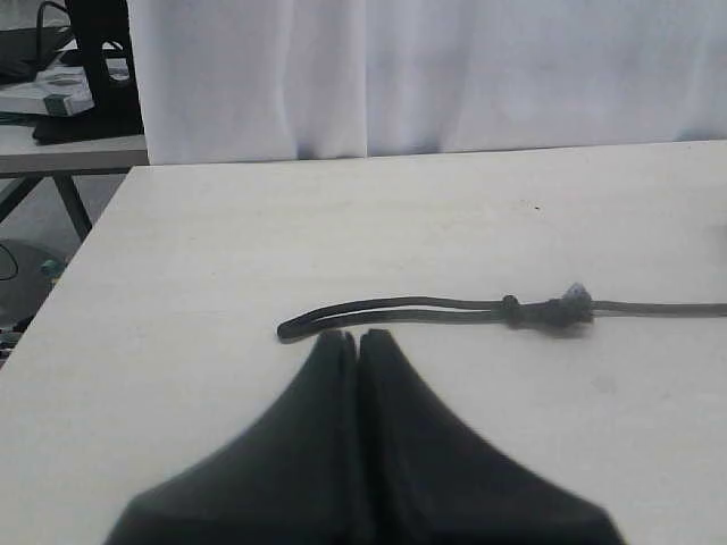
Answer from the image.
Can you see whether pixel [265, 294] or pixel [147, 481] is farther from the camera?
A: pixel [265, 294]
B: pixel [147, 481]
A
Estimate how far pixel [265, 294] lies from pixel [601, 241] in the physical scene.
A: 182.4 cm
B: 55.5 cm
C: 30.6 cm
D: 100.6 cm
C
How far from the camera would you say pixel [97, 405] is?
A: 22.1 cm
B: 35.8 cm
B
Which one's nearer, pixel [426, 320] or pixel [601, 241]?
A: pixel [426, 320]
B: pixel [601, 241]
A
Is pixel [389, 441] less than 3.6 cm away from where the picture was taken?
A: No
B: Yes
A
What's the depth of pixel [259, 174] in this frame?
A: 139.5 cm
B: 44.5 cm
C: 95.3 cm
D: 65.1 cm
D
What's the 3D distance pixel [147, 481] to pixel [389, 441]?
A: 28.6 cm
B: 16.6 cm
A
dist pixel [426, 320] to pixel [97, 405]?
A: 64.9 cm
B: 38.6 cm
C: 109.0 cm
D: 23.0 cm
D
